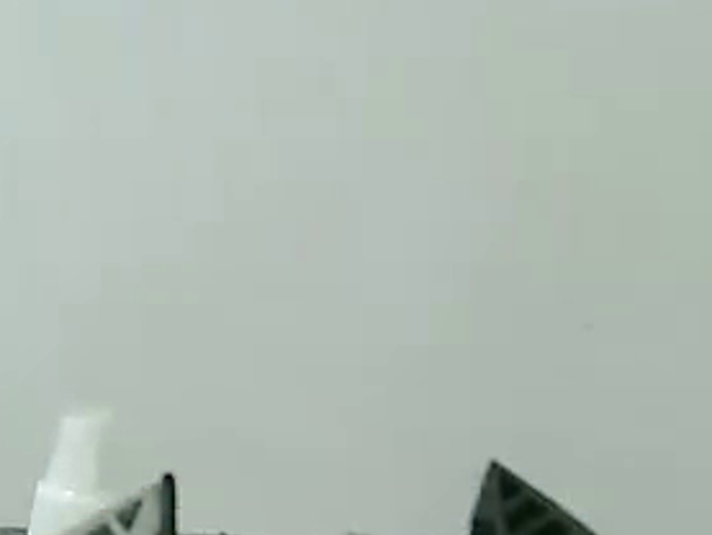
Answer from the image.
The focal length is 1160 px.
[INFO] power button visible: No.
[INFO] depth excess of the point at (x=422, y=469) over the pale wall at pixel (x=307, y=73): 9.4 cm.
